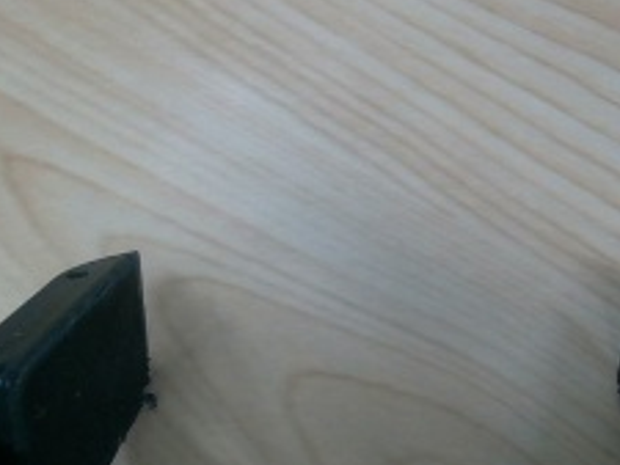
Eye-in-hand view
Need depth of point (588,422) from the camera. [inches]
About 3.9 in.
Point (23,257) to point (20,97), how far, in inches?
1.6 in or so.
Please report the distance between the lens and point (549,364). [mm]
I'd say 104 mm.
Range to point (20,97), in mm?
The depth is 137 mm.
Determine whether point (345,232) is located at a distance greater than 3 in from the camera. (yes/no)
yes
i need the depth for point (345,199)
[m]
0.120 m or so.
